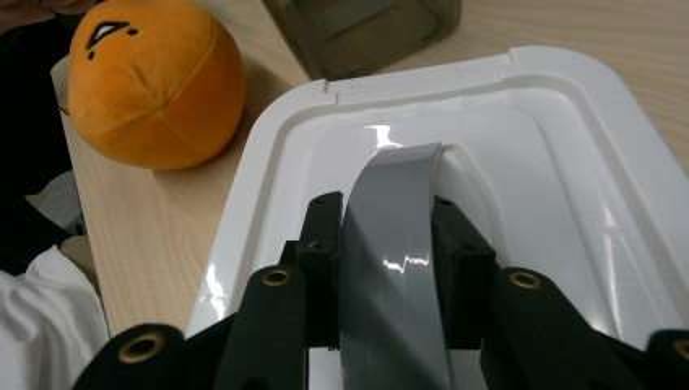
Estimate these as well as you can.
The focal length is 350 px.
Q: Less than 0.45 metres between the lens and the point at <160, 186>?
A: yes
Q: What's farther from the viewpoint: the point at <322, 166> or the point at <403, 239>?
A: the point at <322, 166>
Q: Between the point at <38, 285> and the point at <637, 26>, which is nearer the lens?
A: the point at <637, 26>
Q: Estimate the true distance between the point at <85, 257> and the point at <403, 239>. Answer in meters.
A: 0.435 metres
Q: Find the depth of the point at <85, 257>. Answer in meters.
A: 0.386 metres
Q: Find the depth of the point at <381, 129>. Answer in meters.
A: 0.163 metres
